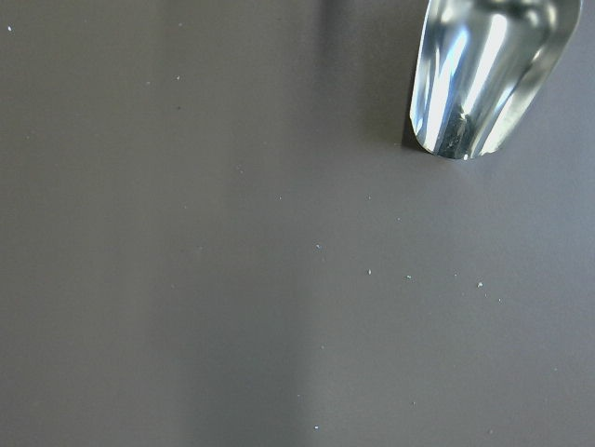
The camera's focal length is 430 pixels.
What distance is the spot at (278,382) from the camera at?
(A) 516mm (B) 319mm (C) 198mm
B
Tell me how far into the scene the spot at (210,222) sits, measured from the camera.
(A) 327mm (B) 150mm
A
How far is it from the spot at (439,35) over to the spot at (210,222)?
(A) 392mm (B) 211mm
B
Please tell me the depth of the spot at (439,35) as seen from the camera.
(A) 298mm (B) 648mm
A
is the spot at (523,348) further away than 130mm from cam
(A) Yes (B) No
A
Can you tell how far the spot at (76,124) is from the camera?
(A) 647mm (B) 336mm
B
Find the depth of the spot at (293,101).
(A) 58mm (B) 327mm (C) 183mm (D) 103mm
B
